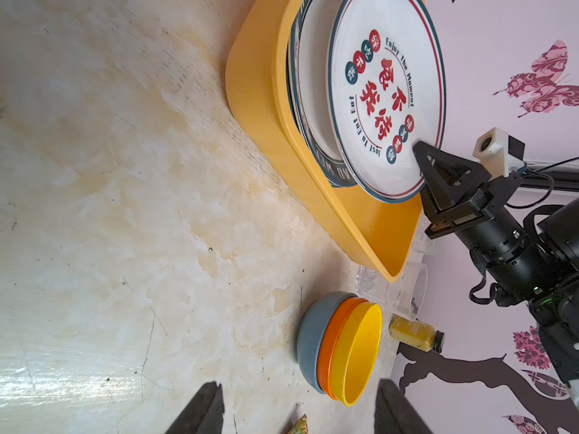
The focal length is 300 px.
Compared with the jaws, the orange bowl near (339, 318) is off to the right.
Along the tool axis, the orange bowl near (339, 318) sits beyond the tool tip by 189 mm.
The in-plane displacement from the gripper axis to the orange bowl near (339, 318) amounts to 53 mm to the right and 137 mm down.
